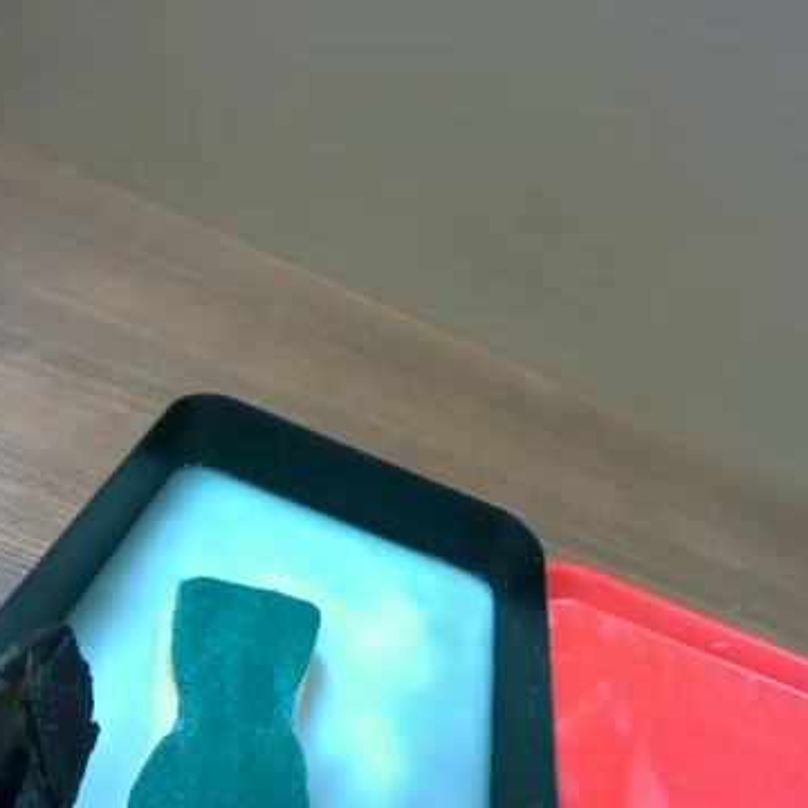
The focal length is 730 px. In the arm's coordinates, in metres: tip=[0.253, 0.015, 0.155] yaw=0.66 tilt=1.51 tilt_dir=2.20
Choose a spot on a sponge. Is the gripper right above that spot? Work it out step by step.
Sponge: at (225, 761)
Spot straight below the gripper: below the picture
Error right in the picture ≈ -0.009 m
Error up in the picture ≈ 0.069 m
Picture right, in the arm's axes = (cos(yaw), sin(yaw)) = (cos(0.66), sin(0.66)) = (0.790, 0.613)
Picture up, in the arm's axes = (-sin(yaw), cos(yaw)) = (-0.613, 0.790)
Move = error right × picture right + error up × picture up = -0.009 × (0.790, 0.613) + 0.069 × (-0.613, 0.790) = (-0.049, 0.049) m
Target = tip + move = (0.253, 0.015) + (-0.049, 0.049) = (0.204, 0.064) m
Length of the move = √((-0.049)² + 0.049²) = 0.069 m
Lined up (within 0.02 m)? 0.069 ≥ 0.02, so no
